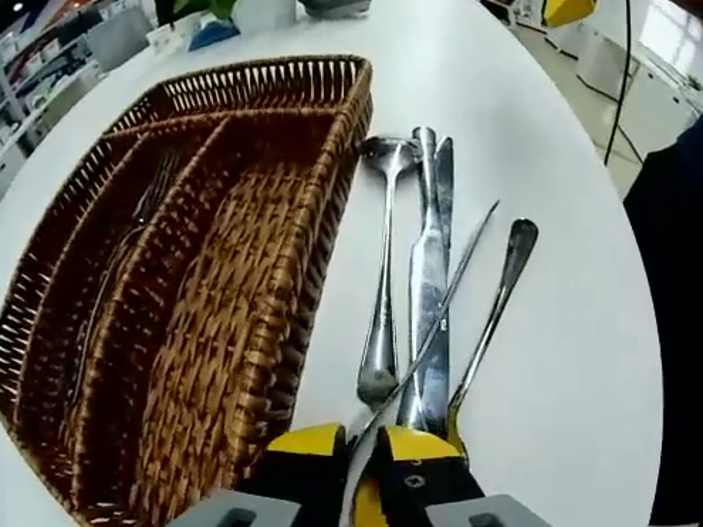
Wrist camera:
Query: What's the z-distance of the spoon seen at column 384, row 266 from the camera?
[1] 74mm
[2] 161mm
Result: [2]
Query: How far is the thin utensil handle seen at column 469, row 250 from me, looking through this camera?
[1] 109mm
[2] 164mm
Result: [2]
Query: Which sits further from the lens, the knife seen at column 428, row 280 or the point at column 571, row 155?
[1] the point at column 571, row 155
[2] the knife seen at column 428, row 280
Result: [1]
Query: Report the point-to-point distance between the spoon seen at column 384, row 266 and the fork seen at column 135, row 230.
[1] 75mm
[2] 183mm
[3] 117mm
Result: [2]
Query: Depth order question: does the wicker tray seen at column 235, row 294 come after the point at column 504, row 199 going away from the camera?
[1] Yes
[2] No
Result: [2]
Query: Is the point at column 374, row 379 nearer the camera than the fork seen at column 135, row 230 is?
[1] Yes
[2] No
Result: [1]
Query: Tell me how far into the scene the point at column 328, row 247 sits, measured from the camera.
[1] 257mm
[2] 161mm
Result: [2]
